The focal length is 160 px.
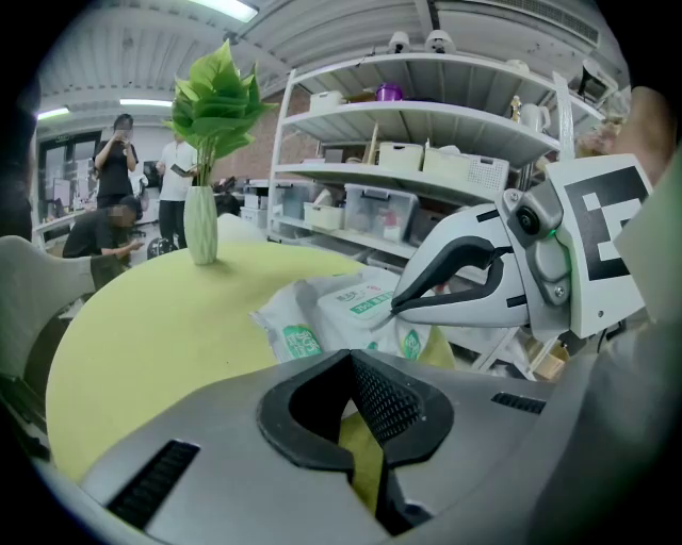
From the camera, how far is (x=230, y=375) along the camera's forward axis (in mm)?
98

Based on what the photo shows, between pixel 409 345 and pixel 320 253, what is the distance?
31.7 centimetres

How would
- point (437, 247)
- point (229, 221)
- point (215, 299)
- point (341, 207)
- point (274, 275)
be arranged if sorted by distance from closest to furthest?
1. point (437, 247)
2. point (215, 299)
3. point (274, 275)
4. point (229, 221)
5. point (341, 207)

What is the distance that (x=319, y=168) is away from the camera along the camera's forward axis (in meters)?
1.035

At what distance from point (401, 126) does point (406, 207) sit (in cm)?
72.5

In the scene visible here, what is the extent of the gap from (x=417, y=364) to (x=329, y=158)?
1279mm

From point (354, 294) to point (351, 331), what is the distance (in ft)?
0.169

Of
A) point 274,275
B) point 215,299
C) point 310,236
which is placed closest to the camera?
point 215,299

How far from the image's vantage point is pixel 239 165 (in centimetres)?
256.3

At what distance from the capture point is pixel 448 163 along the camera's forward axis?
70.1 cm

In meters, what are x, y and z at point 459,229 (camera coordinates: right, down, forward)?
(0.093, -0.033, 0.109)

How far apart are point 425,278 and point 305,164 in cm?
132.8

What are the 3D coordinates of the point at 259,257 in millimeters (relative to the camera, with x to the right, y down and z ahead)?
(-172, -29, 309)

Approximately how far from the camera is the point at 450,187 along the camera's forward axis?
0.714 metres

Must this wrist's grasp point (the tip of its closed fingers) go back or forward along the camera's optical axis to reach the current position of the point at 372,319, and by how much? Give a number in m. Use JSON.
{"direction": "forward", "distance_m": 0.025}

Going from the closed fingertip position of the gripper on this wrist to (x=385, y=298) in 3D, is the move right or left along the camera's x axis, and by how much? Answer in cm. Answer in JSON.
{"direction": "right", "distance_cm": 3.8}

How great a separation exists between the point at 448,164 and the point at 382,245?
0.617m

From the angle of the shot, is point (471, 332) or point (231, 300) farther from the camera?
point (471, 332)

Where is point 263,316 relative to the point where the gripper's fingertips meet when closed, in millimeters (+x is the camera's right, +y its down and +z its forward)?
(-75, -14, 16)

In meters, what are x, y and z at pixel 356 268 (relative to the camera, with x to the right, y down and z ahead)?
(0.029, -0.005, 0.345)

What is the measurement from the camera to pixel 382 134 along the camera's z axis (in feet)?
3.764

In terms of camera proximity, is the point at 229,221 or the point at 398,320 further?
the point at 229,221

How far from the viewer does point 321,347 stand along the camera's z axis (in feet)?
0.356

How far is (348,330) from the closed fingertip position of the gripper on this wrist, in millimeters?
18

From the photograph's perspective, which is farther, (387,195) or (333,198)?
(333,198)

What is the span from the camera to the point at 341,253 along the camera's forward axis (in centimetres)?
109.1

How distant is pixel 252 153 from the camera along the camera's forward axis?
91.63 inches
